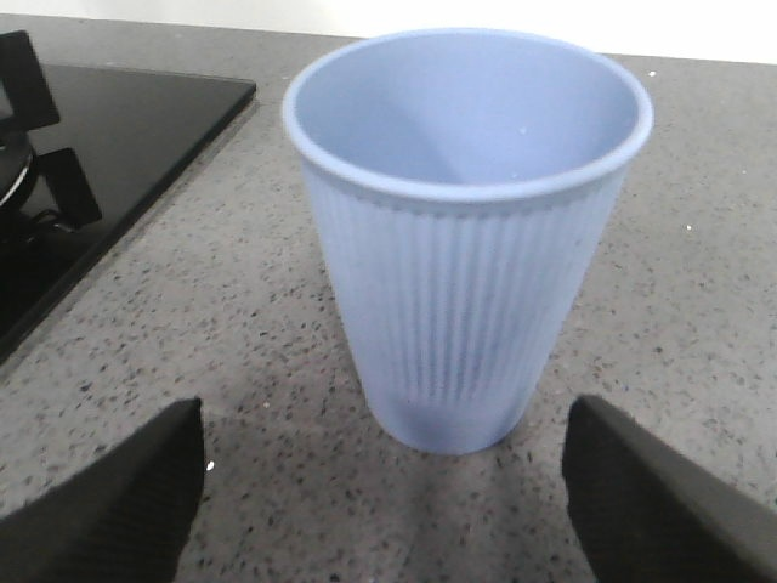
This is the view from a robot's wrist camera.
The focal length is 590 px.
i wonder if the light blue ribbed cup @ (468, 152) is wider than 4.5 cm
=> yes
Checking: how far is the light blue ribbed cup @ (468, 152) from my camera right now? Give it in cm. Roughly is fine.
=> 19
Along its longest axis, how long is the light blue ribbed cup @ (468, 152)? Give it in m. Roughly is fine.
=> 0.10
